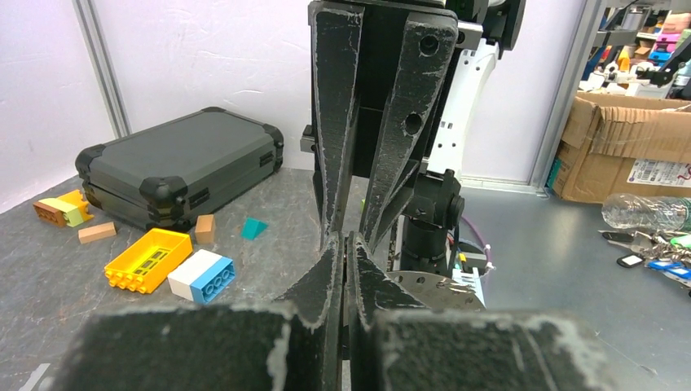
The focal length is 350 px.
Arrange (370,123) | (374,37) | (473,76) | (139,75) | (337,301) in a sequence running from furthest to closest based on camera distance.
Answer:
1. (139,75)
2. (473,76)
3. (370,123)
4. (374,37)
5. (337,301)

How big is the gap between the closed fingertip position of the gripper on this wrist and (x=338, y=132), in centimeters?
4.9

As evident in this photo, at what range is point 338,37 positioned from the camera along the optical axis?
0.148 meters

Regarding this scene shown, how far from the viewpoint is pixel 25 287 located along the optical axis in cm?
48.0

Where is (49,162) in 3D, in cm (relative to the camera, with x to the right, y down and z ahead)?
(-63.9, -7.3, 73.8)

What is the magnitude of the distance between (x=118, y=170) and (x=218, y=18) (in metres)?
0.391

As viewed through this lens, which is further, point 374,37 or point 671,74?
point 671,74

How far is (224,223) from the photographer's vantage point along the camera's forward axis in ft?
2.054

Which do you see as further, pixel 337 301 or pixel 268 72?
pixel 268 72

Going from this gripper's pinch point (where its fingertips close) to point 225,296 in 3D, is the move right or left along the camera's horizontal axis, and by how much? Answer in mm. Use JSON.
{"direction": "left", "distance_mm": 169}

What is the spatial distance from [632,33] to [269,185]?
0.905 metres

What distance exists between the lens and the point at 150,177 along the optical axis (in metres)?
0.547

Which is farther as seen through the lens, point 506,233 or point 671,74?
point 671,74

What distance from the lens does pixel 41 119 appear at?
2.339 feet

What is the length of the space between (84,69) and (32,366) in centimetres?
67.9

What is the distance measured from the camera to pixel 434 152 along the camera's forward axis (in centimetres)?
46.9

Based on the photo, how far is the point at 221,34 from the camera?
2.474ft

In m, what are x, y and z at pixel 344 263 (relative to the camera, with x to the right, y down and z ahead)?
(-0.002, 0.021, 0.111)

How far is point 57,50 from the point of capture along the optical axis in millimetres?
729

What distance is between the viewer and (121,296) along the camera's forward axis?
0.471 m

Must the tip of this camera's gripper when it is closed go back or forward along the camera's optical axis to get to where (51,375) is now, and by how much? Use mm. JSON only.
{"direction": "forward", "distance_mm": 201}

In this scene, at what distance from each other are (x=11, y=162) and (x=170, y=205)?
396 millimetres

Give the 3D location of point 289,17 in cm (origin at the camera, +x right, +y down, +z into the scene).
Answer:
(-12.5, -36.5, 71.4)

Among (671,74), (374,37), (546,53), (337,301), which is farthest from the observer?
(671,74)

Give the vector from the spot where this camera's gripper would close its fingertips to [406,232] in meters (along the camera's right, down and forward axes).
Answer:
(0.079, 0.032, 0.344)

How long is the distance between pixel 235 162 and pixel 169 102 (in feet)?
1.120

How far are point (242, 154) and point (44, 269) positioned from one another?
34.8 cm
